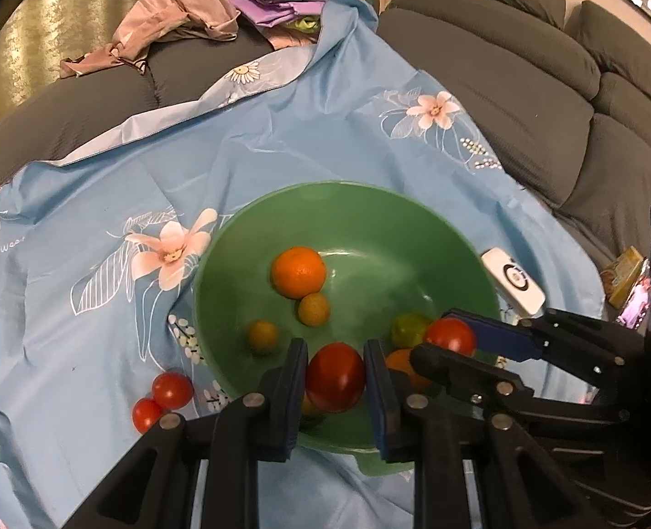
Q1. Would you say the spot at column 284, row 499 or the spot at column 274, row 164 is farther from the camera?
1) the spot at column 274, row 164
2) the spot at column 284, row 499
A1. 1

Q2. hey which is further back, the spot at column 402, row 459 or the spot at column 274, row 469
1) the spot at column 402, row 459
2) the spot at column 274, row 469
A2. 2

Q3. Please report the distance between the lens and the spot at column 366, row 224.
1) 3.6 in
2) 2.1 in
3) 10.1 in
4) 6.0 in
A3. 3

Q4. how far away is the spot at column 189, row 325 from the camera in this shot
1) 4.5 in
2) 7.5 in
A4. 2

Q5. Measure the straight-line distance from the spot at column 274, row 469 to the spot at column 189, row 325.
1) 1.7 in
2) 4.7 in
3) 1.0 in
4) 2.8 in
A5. 2

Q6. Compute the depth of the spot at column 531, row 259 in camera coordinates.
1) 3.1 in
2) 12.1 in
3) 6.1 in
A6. 2

